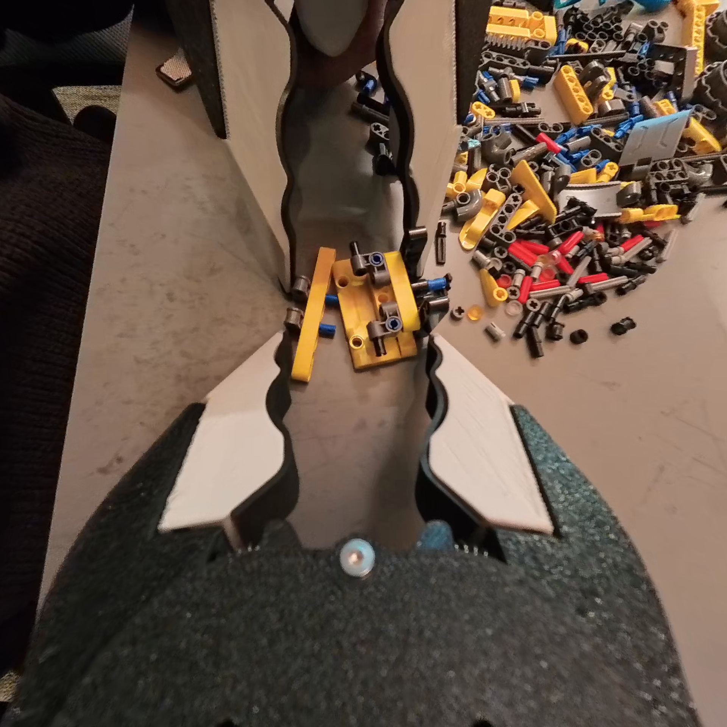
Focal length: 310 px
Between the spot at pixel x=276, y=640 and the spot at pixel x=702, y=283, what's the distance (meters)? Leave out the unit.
0.264
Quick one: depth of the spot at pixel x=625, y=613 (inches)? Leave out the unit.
1.9
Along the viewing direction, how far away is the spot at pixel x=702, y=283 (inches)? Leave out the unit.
7.0
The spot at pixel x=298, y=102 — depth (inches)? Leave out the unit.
7.4
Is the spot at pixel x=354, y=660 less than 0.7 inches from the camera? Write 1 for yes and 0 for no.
0
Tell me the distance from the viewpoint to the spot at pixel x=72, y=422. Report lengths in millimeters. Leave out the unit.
138
